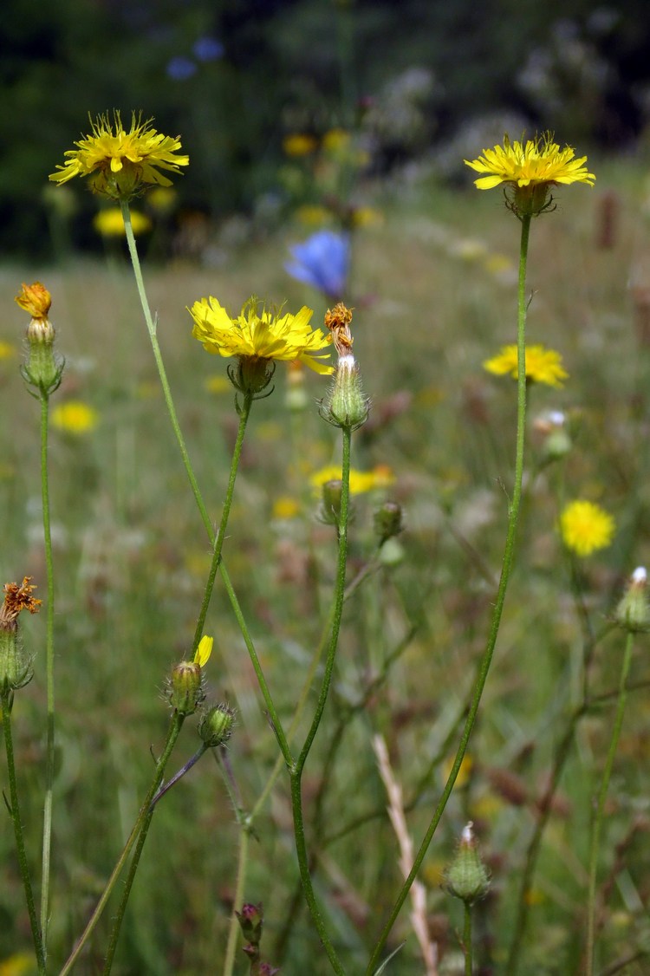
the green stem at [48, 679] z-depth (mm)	232
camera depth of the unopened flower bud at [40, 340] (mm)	243
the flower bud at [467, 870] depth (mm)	243
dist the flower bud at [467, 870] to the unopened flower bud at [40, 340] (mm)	116
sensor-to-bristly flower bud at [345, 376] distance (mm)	236
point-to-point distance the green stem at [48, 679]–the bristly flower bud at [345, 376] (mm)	70
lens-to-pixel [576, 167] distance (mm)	235
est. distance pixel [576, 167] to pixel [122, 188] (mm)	77
